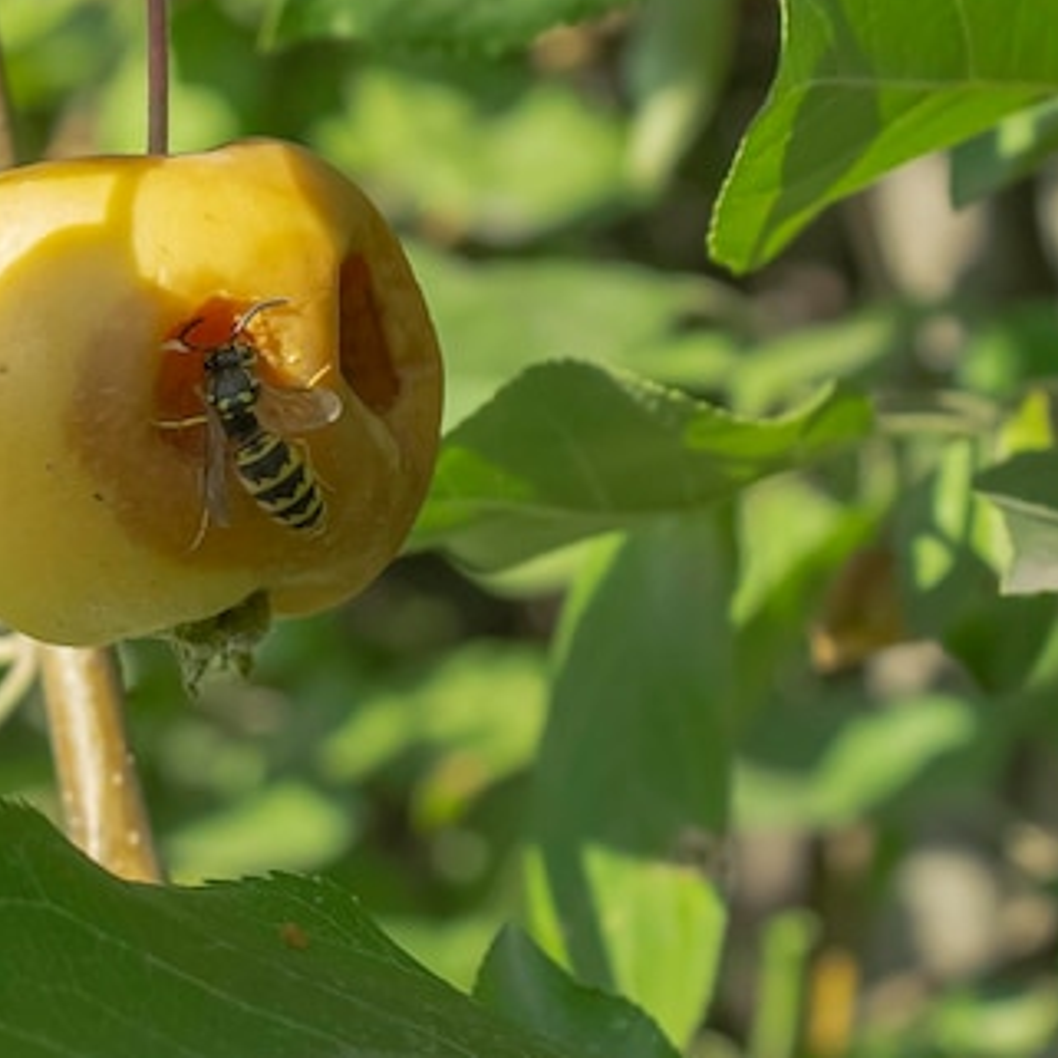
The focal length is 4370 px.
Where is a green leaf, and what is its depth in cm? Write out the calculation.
Location: (637, 769)
Edge pixels: (624, 993), (657, 525)
Size in the image = √((657 - 624)² + (993 - 525)²) = 469 px
Real size ≈ 3.6 cm
Distance = focal length · real size / size in the image = 4370 · 3.6 / 469 = 33.5 cm
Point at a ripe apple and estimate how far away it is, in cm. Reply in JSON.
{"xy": [126, 410], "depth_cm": 24.3}
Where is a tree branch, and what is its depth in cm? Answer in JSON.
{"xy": [60, 667], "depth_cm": 29.7}
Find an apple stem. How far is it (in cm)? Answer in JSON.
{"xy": [156, 24], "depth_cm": 26.1}
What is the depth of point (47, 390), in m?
0.242
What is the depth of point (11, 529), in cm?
24.4
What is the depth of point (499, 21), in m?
0.348
